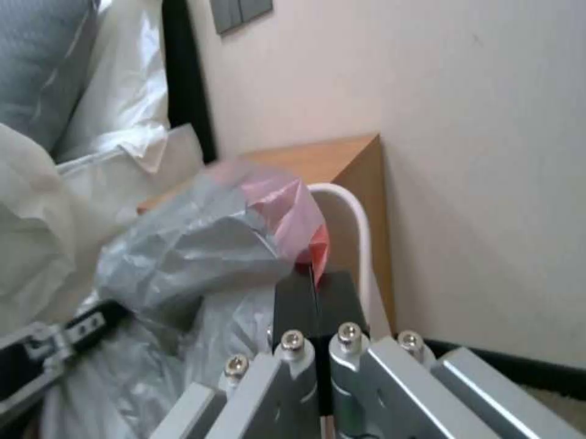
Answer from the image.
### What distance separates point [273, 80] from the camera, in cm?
73.6 centimeters

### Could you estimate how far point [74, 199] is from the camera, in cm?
55.3 centimeters

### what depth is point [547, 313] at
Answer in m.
0.579 meters

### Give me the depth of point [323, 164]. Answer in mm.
531 millimeters

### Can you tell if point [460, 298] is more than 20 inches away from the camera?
yes

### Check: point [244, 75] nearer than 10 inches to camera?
no

